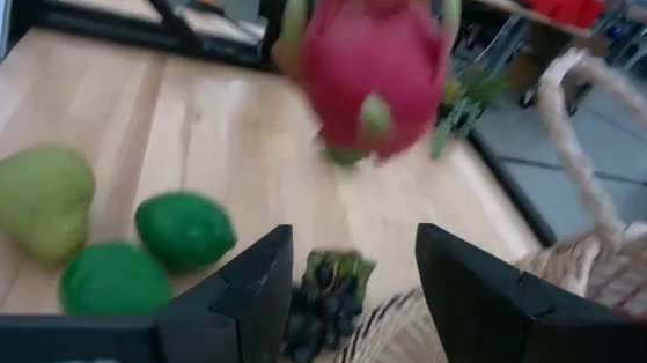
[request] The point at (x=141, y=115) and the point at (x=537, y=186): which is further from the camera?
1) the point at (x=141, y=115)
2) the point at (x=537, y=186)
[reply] 2)
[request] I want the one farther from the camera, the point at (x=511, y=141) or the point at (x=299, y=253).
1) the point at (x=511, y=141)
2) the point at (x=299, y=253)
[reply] 1)
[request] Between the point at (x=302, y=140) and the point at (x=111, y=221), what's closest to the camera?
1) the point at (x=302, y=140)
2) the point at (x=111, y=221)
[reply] 2)
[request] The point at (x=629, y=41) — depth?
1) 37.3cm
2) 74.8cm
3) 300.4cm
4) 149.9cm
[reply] 3)
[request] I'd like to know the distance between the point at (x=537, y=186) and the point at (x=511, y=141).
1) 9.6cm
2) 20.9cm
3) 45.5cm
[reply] 3)
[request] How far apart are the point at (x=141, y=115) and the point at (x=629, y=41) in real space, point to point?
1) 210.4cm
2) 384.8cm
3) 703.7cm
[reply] 2)
